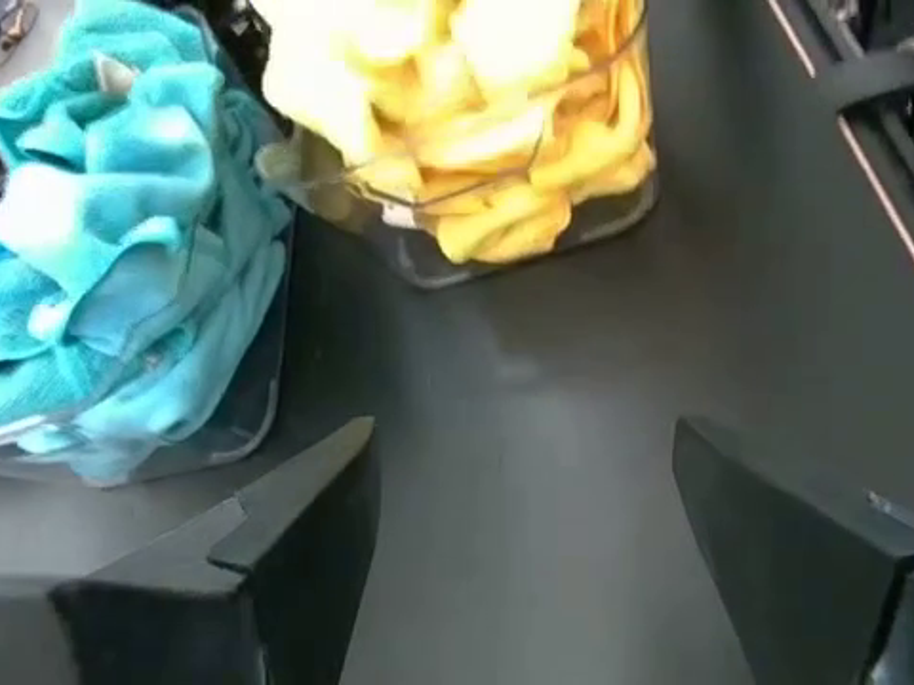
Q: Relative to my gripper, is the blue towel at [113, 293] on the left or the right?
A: left
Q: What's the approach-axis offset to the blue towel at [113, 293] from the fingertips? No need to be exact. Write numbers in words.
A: sixteen centimetres
